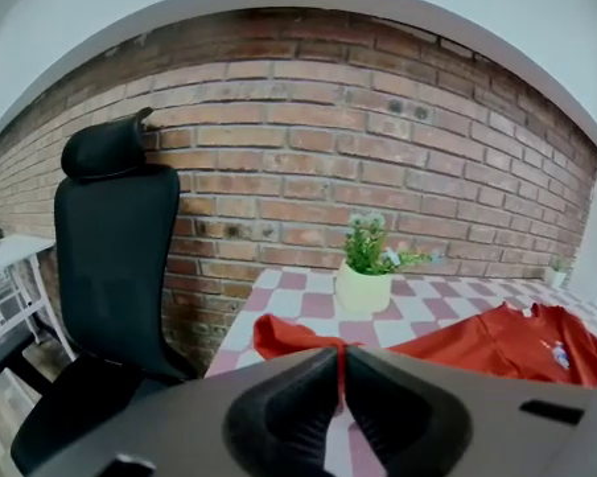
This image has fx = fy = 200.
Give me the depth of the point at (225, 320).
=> 61.7cm
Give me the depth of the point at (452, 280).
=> 47.4cm
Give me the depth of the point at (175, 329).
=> 65.8cm
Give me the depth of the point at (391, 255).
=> 31.5cm
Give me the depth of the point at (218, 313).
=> 61.3cm
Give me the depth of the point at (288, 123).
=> 45.5cm
